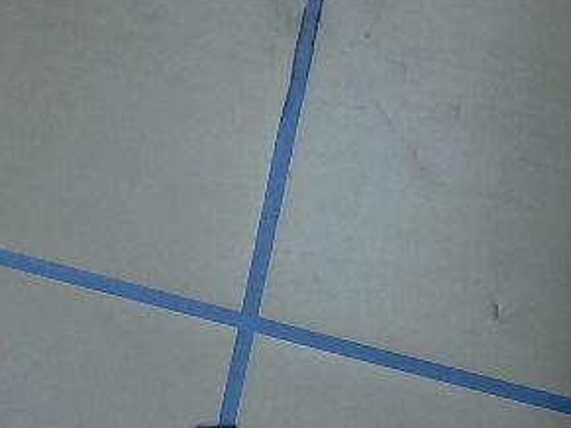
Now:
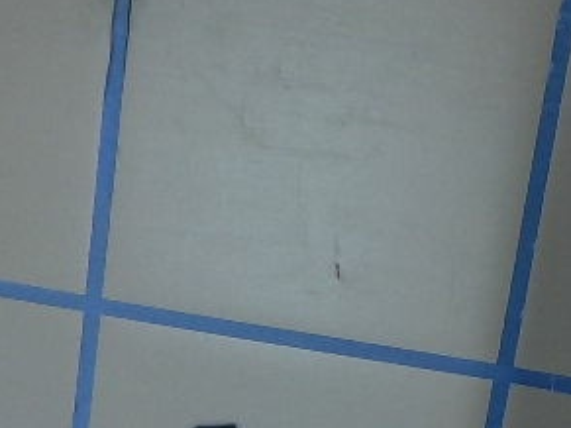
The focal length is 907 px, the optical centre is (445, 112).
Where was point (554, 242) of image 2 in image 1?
out of view
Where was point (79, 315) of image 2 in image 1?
[233, 331]
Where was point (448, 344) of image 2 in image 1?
out of view
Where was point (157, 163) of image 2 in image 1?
[327, 190]
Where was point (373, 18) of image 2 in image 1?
[560, 65]
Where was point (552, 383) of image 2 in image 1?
out of view
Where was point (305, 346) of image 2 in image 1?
[454, 382]
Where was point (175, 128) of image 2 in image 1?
[348, 157]
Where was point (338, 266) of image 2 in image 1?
[497, 306]
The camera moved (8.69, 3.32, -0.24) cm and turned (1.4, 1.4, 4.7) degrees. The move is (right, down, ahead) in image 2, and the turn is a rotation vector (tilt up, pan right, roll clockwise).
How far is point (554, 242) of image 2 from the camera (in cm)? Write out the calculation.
Same point in image 1: out of view, so can't triangulate
Estimated depth: about 50.7 cm
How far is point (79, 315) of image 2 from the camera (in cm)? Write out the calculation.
Same point in image 1: (233, 331)
Lens distortion: small
Corrected for the turn = (233, 331) rotated by (-1.4, -1.4, -4.7) degrees = (228, 374)
Parallax in x = 228 - 79 = 149 px
Pixels from centre = 228 - 445 = -217 px
Depth = (focal length * move right - pixels from centre * move ahead) / parallax = (907 * 8.69 - (-217) * (-0.24)) / 149 = (7881.83 - 52.08) / 149 = 7829.75 / 149 = 52.5 cm
